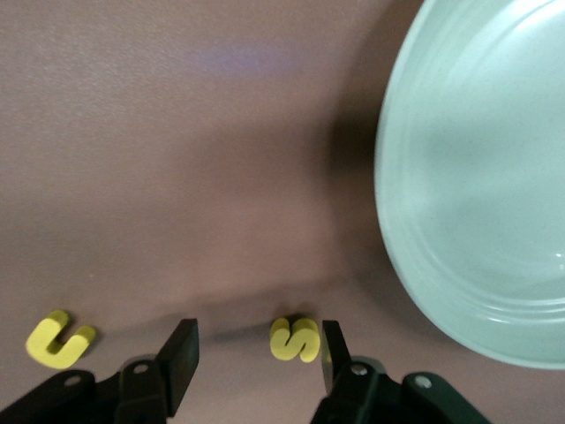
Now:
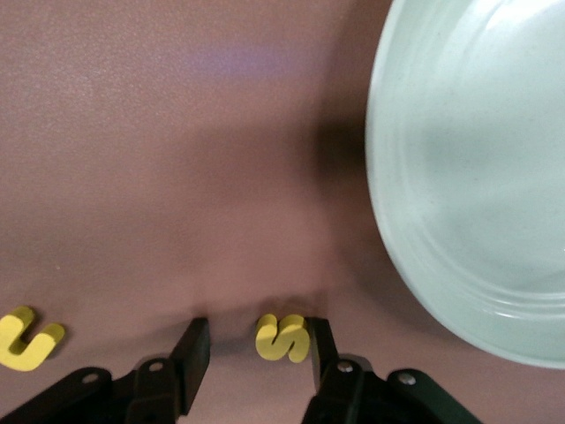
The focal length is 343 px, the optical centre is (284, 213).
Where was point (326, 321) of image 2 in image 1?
[336, 322]
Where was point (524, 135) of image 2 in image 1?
[514, 158]
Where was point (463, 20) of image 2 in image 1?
[459, 57]
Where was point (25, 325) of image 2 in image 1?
[60, 327]
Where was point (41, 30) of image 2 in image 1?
[82, 66]
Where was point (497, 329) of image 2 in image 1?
[488, 332]
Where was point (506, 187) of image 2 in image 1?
[498, 205]
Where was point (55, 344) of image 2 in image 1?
[87, 344]
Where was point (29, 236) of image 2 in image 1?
[66, 247]
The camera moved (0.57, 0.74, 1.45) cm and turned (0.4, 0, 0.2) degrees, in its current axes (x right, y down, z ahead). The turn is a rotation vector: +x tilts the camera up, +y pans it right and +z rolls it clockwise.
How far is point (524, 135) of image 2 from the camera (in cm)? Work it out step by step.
In image 1: (514, 158)
Lens distortion: small
Without the rotation = (514, 158) rotated by (-0.4, 0, -0.2) degrees = (514, 160)
Shift in y = 160 - 135 = 25 px
Pixels from centre = 160 - 213 = -53 px
Depth = (focal length * move down - pixels from centre * move ahead) / shift = (343 * 0.74 - (-53) * 1.45) / 25 = (253.82 - (-76.85)) / 25 = 330.67 / 25 = 13.2 cm
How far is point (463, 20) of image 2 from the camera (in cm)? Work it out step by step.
In image 1: (459, 57)
Lens distortion: small
Without the rotation = (459, 57) rotated by (-0.4, 0, -0.2) degrees = (458, 59)
Shift in y = 59 - 20 = 39 px
Pixels from centre = 59 - 213 = -154 px
Depth = (focal length * move down - pixels from centre * move ahead) / shift = (343 * 0.74 - (-154) * 1.45) / 39 = (253.82 - (-223.3)) / 39 = 477.12 / 39 = 12.2 cm
